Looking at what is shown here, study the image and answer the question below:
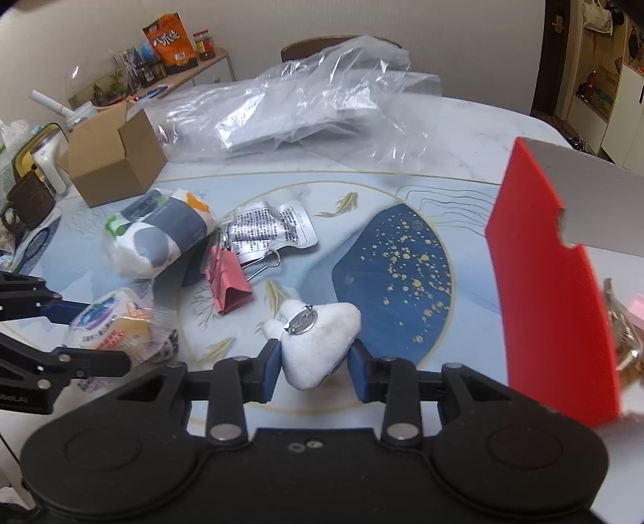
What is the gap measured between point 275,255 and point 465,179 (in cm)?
24.0

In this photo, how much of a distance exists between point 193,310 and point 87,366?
0.401ft

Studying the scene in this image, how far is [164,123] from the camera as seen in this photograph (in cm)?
39.2

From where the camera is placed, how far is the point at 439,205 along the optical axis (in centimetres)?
29.1

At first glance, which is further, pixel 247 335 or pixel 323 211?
pixel 323 211

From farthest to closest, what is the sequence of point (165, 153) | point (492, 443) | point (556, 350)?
point (165, 153)
point (556, 350)
point (492, 443)

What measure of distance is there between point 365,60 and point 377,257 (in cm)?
21.3

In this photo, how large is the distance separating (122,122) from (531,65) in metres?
1.354

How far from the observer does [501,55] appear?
2.455 ft

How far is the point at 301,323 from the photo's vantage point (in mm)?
148

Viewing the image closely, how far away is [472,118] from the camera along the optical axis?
41.4 cm

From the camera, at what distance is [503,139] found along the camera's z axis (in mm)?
368

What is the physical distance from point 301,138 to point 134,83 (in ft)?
3.088

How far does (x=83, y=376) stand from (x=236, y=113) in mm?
374

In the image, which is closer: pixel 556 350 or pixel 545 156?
pixel 556 350

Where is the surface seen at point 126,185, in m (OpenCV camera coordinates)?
(-0.278, -0.135, 0.368)

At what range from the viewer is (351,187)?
32.2cm

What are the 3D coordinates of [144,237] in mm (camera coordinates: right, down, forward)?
(-135, -31, 210)

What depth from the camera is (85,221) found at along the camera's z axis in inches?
14.88

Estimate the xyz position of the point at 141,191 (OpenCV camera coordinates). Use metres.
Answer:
(-0.256, -0.126, 0.380)

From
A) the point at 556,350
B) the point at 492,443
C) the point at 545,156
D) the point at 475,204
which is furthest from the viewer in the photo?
the point at 475,204

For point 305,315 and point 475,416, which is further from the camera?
point 305,315

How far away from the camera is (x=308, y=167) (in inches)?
13.98
